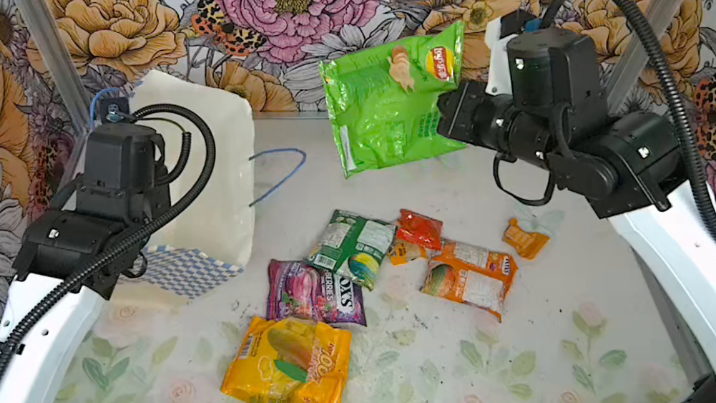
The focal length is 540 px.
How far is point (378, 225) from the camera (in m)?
1.010
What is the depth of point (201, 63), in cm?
115.3
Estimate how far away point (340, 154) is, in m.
0.779
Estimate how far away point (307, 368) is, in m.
0.815
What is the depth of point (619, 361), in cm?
88.9
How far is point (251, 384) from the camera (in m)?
0.796
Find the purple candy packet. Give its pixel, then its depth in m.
(295, 290), 0.924 m
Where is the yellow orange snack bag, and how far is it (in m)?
(296, 366), 0.814 m
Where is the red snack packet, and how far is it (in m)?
(414, 227), 1.006 m
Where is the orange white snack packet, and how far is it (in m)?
(466, 273), 0.940 m
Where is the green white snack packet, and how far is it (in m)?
(350, 245), 0.974 m
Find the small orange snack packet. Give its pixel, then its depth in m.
(528, 244), 1.012 m
